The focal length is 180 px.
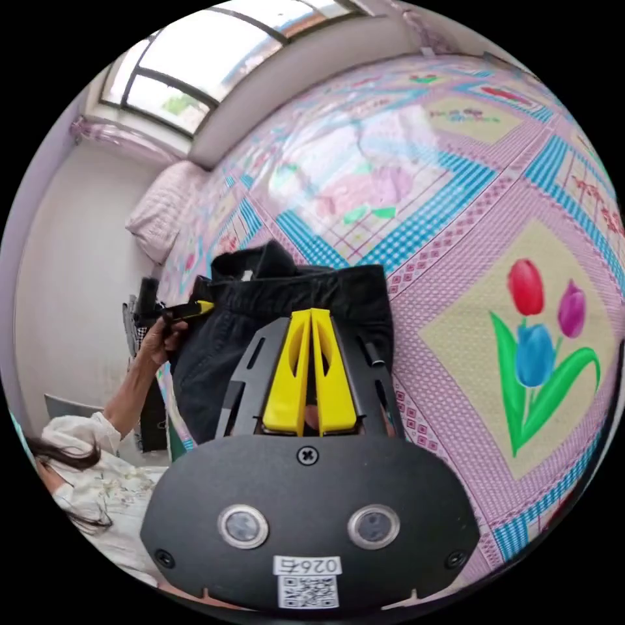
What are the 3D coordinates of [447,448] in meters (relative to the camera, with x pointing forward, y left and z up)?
(0.138, -0.149, -0.147)

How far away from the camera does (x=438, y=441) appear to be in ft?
0.484

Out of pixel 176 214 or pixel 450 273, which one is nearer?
pixel 450 273

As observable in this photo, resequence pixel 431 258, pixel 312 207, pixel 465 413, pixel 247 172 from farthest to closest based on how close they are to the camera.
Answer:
pixel 247 172
pixel 312 207
pixel 431 258
pixel 465 413

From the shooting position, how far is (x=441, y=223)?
0.617 feet

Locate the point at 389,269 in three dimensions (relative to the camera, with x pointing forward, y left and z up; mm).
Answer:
(226, -100, 62)

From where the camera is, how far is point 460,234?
0.171 m

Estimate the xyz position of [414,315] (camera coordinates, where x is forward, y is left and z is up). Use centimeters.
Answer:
(19.8, -11.9, 0.2)

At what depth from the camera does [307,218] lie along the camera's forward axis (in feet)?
1.134

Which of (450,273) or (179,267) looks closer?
(450,273)

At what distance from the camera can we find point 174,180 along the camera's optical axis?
4.374ft

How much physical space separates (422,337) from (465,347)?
5.1 cm

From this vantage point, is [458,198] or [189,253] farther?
[189,253]

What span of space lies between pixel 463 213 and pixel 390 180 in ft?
0.456

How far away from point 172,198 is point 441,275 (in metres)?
2.402

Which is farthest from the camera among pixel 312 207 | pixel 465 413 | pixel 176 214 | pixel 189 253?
pixel 176 214

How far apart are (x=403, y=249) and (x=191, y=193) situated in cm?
235.7

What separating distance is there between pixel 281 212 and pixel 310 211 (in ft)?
0.346

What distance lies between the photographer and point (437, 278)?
18.7 cm

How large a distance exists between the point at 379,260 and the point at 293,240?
0.190m

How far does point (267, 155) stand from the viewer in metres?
0.605

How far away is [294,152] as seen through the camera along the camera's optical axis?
468 mm

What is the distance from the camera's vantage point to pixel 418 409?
0.565 ft
